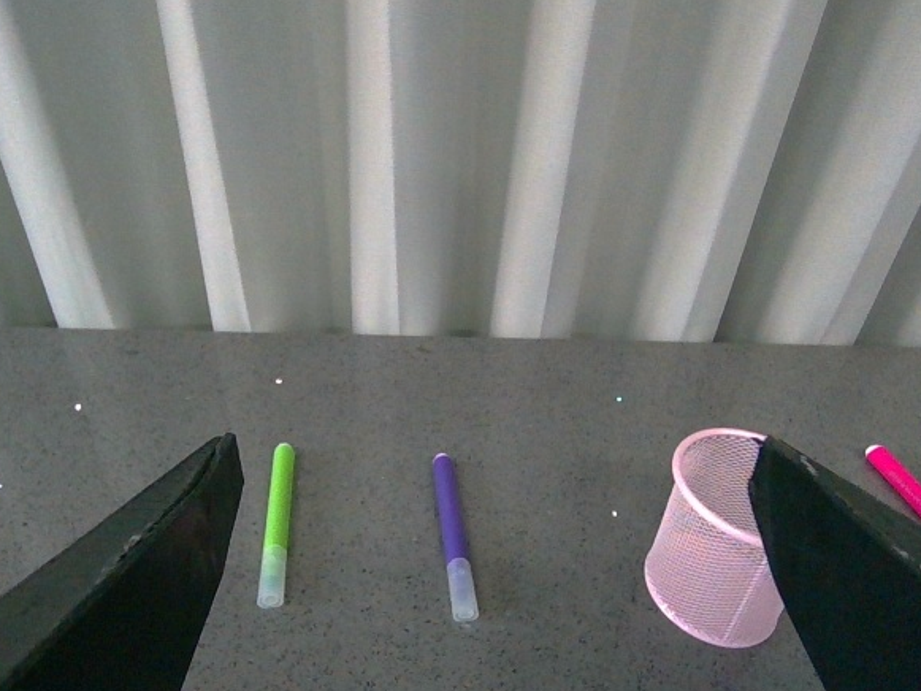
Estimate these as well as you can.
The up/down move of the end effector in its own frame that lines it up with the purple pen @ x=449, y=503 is 0.264m down.
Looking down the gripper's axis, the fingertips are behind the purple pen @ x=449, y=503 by 0.252m.
